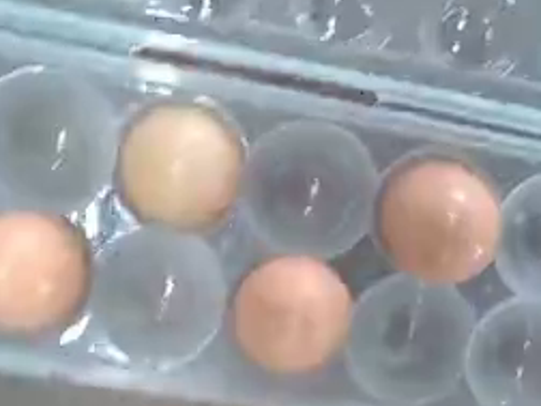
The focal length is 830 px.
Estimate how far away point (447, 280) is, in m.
0.290
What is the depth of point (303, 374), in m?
0.310
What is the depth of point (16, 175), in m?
0.297
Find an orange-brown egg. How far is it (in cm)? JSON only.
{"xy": [26, 265], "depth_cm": 27.5}
